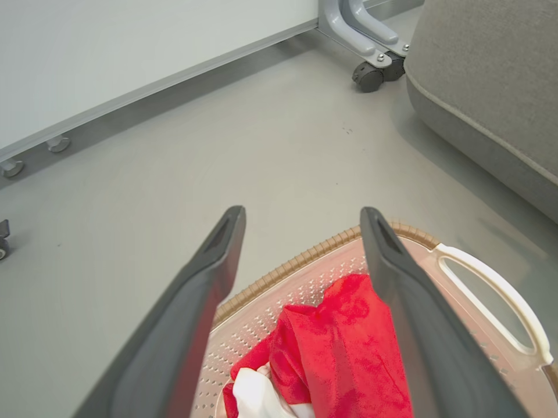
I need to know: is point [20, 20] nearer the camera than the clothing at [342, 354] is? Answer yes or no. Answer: no
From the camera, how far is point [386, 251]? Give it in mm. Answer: approximately 85 mm
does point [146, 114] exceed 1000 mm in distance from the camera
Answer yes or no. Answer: no
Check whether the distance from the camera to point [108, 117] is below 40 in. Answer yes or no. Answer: yes
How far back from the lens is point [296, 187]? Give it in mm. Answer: approximately 466 mm
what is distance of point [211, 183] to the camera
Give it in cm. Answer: approximately 47.9 cm
